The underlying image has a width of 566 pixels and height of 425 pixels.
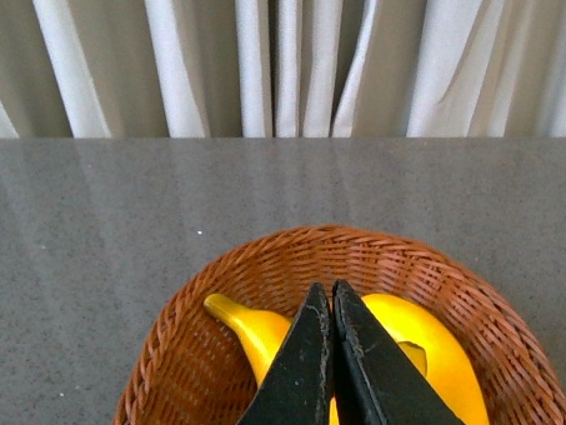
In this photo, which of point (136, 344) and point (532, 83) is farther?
point (532, 83)

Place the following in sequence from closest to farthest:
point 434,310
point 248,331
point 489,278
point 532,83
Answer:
point 248,331 < point 434,310 < point 489,278 < point 532,83

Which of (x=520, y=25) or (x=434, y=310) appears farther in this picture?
(x=520, y=25)

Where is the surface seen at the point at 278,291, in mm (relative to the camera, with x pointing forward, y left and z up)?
(386, 4, -60)

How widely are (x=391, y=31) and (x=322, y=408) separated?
562mm

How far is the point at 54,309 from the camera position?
16.57 inches

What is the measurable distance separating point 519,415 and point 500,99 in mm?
435

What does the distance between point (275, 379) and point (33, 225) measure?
51.1 cm

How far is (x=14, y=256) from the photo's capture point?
1.558 feet

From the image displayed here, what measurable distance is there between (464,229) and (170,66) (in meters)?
0.38

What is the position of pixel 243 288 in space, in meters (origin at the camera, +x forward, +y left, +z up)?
(0.371, 0.029, -0.055)

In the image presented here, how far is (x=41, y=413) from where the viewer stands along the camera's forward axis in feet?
1.13

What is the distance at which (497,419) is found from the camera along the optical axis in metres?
0.30

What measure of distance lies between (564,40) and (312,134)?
322 millimetres

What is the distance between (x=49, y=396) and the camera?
35.6cm

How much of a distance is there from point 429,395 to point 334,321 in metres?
0.02

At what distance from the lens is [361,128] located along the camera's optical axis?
0.65 meters

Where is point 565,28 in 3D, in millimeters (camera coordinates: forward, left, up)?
(567, -334, 218)

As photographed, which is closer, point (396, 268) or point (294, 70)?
point (396, 268)

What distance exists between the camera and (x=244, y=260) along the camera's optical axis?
368 mm

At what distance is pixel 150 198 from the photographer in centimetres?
54.9

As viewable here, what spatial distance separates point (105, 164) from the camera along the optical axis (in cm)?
61.2

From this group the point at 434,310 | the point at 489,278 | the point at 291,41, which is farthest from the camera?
the point at 291,41
